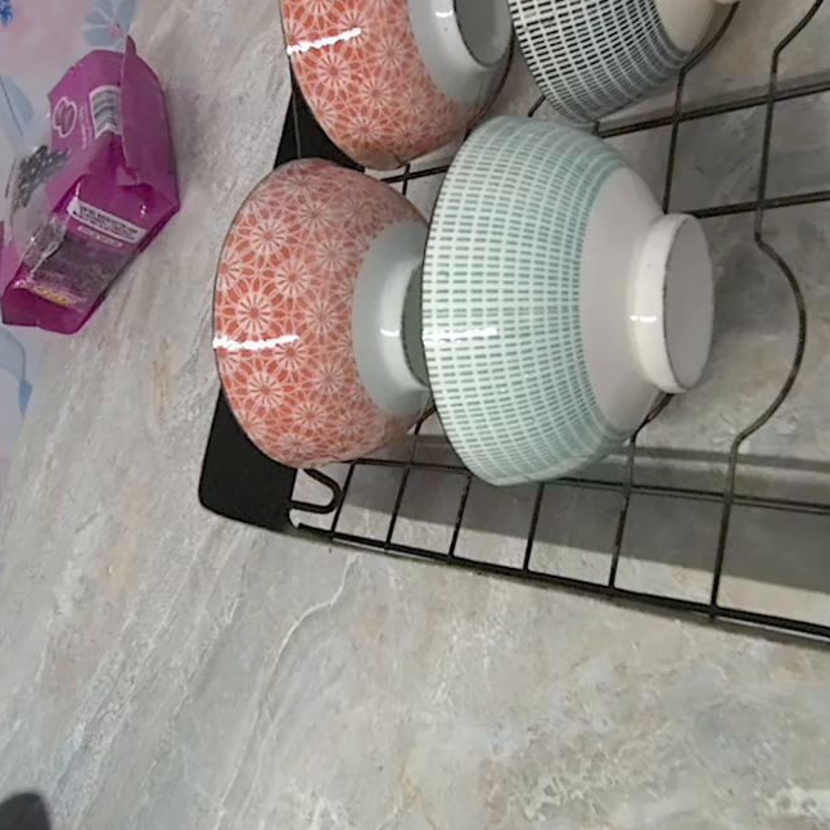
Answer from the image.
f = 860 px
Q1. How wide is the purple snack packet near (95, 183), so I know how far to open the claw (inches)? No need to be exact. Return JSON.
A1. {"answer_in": 5}

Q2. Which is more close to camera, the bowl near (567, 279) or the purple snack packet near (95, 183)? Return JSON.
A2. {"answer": "bowl"}

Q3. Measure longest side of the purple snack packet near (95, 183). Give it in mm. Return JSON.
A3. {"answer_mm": 197}

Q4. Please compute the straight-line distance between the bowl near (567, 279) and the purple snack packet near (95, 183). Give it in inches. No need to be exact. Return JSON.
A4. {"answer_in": 17}

